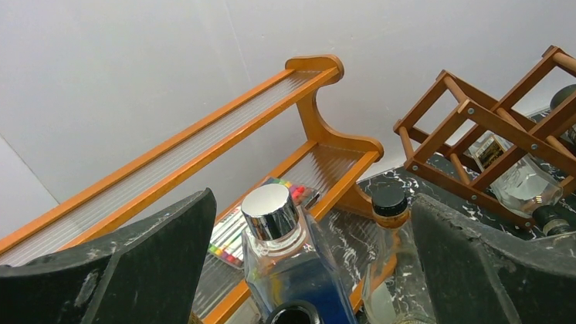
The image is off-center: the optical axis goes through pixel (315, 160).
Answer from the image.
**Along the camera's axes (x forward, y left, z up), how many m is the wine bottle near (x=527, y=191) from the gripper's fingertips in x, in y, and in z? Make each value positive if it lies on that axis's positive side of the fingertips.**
[0.314, -0.299, -0.026]

